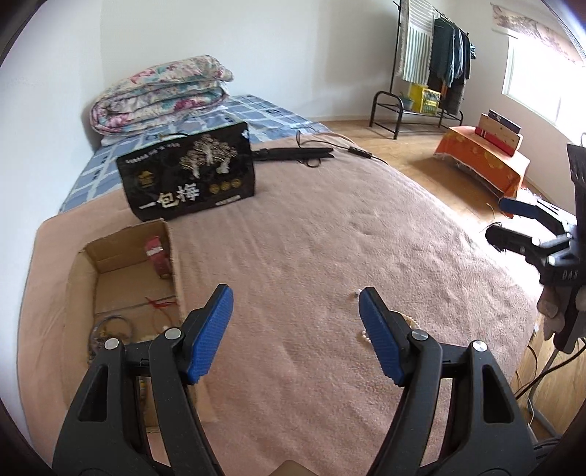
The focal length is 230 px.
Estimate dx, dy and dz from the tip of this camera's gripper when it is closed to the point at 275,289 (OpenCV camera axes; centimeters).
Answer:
(-2.3, 3.9, 15.0)

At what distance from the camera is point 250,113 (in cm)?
97.1

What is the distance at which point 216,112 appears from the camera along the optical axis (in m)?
0.977

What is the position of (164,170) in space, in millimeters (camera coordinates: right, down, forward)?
(-212, -100, 319)

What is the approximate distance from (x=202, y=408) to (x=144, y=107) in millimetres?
1162

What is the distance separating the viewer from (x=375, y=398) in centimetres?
17.9

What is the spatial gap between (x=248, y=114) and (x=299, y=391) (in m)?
1.075

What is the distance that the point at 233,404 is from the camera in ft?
0.568

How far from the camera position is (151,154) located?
29.3 centimetres

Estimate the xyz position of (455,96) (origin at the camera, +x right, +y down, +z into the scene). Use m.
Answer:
(1.722, -1.432, 1.622)

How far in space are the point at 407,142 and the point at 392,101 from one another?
0.477m

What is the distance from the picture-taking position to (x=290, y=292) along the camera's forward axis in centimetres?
27.7

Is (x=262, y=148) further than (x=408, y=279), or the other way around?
(x=262, y=148)

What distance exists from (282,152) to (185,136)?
10.71 inches

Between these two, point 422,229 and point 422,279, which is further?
point 422,229

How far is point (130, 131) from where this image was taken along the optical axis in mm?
793

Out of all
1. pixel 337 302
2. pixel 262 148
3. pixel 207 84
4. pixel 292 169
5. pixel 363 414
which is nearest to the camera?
pixel 363 414

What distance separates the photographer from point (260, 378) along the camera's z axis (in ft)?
0.646

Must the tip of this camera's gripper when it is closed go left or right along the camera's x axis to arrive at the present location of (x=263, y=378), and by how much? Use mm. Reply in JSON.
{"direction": "left", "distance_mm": 31}

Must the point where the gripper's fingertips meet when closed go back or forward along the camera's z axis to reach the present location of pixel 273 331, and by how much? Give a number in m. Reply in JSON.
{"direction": "forward", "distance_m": 0.108}

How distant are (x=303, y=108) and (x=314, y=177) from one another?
1.564 m

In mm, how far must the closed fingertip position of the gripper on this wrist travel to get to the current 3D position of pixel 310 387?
142

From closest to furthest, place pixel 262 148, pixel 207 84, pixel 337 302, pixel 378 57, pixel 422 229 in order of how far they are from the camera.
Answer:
pixel 337 302, pixel 422 229, pixel 262 148, pixel 207 84, pixel 378 57

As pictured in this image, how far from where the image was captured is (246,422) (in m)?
0.160

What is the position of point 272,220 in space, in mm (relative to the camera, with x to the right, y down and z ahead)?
(-35, -17, 375)

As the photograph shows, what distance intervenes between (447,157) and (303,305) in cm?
175.9

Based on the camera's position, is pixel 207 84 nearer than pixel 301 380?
No
